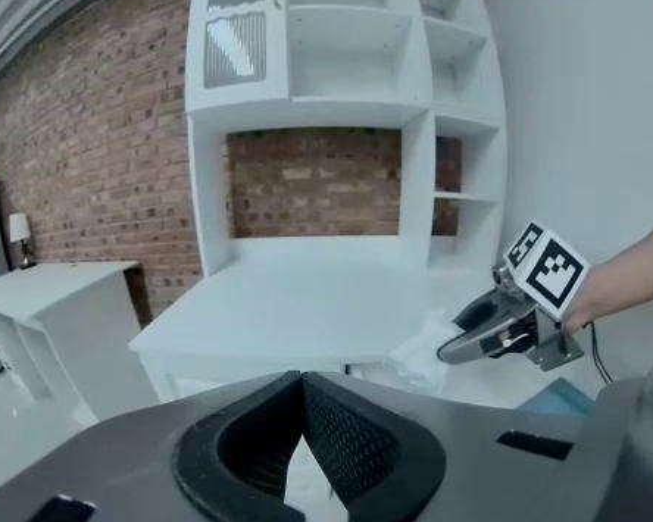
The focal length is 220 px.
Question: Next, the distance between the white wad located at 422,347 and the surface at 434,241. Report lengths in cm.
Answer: 71.9 cm

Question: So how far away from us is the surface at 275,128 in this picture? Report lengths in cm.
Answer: 79.3 cm

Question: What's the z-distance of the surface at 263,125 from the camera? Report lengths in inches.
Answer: 28.0 in

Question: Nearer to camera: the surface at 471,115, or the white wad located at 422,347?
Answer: the white wad located at 422,347

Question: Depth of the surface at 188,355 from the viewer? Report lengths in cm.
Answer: 31.7 cm

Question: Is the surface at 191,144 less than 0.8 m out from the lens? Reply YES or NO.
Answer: YES

